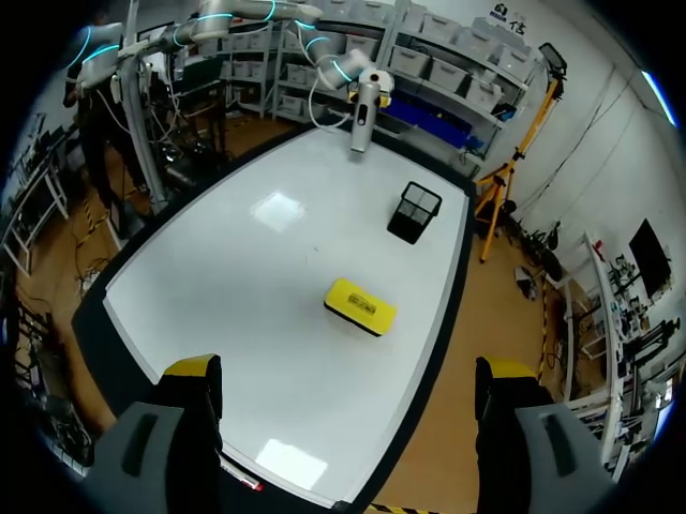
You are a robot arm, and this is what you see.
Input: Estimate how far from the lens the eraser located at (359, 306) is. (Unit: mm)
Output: Approx. 345 millimetres
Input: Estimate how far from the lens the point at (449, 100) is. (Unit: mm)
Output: Approx. 1595 millimetres
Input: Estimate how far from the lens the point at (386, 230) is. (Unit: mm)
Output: Approx. 485 millimetres
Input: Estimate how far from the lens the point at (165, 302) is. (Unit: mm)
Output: Approx. 292 millimetres
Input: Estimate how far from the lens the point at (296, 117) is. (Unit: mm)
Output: Approx. 2151 millimetres
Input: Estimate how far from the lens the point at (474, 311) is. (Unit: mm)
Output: Approx. 1415 millimetres
